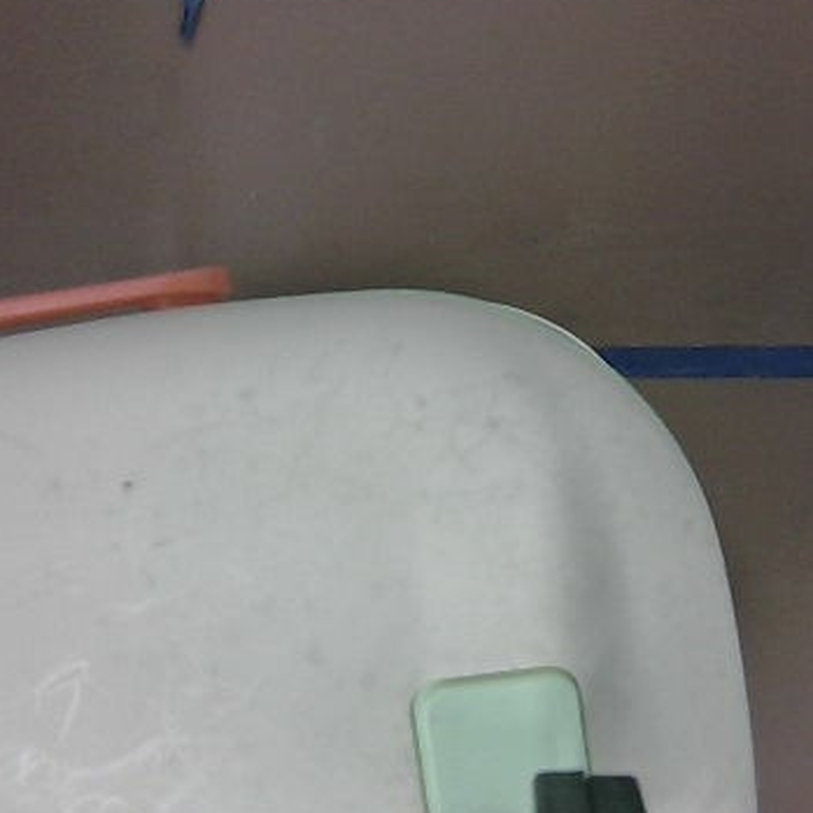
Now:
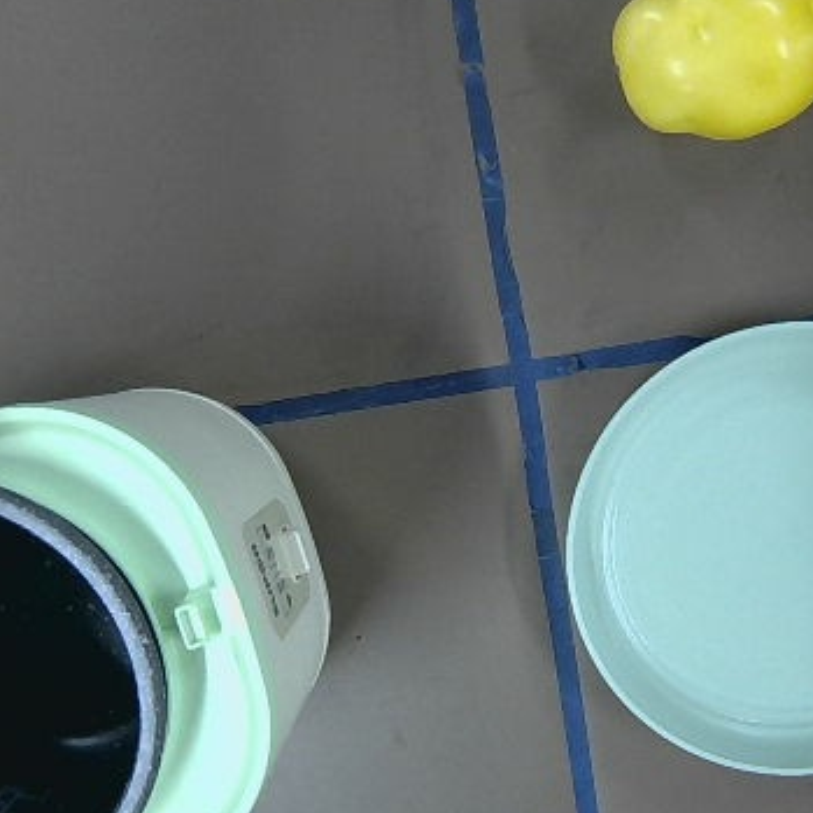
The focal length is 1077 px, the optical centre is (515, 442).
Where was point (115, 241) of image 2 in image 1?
[437, 82]
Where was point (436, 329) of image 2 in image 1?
out of view
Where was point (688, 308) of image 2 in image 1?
out of view
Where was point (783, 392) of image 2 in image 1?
out of view
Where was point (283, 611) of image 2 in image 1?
hidden
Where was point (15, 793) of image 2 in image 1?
out of view
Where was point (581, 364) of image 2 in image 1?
out of view
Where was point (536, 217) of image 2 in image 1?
out of view
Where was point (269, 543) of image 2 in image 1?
hidden
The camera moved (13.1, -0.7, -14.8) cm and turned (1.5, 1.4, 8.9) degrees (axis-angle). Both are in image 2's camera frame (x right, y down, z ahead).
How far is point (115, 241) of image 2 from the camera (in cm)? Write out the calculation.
In image 1: (437, 82)
Lens distortion: small
With the camera's turn undone = (437, 82) rotated by (-1.5, -1.4, -8.9) degrees = (359, 130)
Parallax in x = 359 - 115 = 244 px
Pixels from centre = 359 - 515 = -156 px
Depth = (focal length * move right - pixels from centre * move ahead) / parallax = (1077 * 13.1 - (-156) * (-14.8)) / 244 = (14108.7 - 2308.8) / 244 = 11799.9 / 244 = 48.4 cm
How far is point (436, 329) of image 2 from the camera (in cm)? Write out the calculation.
In image 1: out of view, so can't triangulate
Depth ~ 48.5 cm
